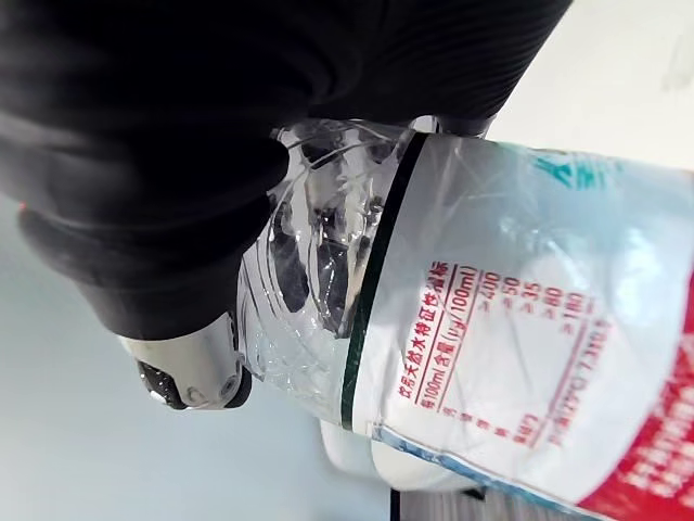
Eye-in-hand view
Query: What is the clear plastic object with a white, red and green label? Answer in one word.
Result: Bottle
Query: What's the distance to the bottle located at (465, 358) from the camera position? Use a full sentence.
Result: From the viewpoint of this photo, the bottle located at (465, 358) is 0.069 meters away.
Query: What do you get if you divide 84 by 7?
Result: Dividing 84 by 7 gives 12.
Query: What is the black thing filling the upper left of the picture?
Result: It looks like part of a robot's gripper or hand with a black ribbed covering.
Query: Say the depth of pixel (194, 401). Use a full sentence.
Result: The camera's distance to pixel (194, 401) comes out to 0.084 meters.
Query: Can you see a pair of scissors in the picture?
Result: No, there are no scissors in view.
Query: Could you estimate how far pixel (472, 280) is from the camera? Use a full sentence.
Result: The z-distance from the camera to pixel (472, 280) is 0.068 meters.
